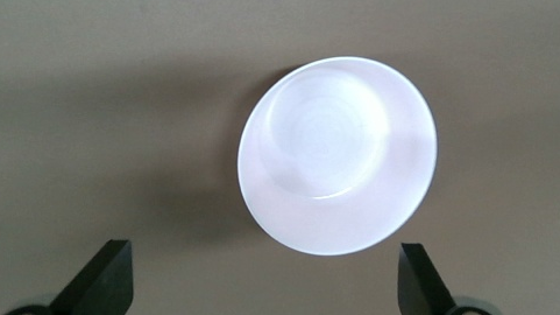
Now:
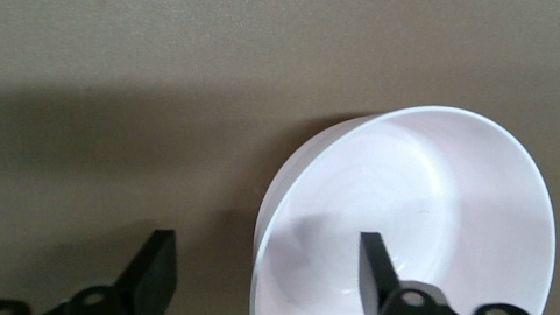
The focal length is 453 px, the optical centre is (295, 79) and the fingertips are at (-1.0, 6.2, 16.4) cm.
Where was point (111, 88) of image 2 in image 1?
[154, 60]
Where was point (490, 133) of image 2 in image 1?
[390, 75]
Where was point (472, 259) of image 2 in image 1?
[396, 154]
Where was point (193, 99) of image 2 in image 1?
[203, 63]
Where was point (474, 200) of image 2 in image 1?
[396, 118]
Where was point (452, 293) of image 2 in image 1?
[385, 178]
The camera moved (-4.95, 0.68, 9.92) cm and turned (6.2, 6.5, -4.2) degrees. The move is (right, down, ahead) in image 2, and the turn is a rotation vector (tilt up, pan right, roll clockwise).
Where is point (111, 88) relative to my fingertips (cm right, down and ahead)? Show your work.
In image 1: (154, 60)
Lens distortion: small, but the parallax is too slight for a reliable depth
Estimated depth ≈ 16.1 cm
Right of the camera = (x - centre x) * depth / focal length = (111 - 295) * 16.1 / 453 = -6.5 cm
Down from the camera = (y - centre y) * depth / focal length = (88 - 79) * 16.1 / 453 = 0.3 cm
From the fingertips = (right, down, depth) - fingertips = (-6.5, 0.3, 16.1) - (-1.0, 6.2, 16.4) = (-5.5, -5.9, -0.3) cm
Between the fingers? no
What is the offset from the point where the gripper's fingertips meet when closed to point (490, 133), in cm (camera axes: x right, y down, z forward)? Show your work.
In image 1: (390, 75)
Lens distortion: small
Corrected for the turn = (390, 75) rotated by (-6.2, -6.5, 4.2) degrees = (336, 129)
Parallax in x = 336 - 490 = -154 px
Pixels from centre = 336 - 295 = 41 px
Depth = (focal length * move right - pixels from centre * move ahead) / parallax = (453 * (-4.95) - 41 * 9.92) / (-154) = (-2242.35 - 406.72) / (-154) = -2649.07 / (-154) = 17.2 cm
Right of the camera = (x - centre x) * depth / focal length = (490 - 295) * 17.2 / 453 = 7.4 cm
Down from the camera = (y - centre y) * depth / focal length = (133 - 79) * 17.2 / 453 = 2.1 cm
From the fingertips = (right, down, depth) - fingertips = (7.4, 2.1, 17.2) - (-1.0, 6.2, 16.4) = (8.4, -4.1, 0.8) cm
Between the fingers? no
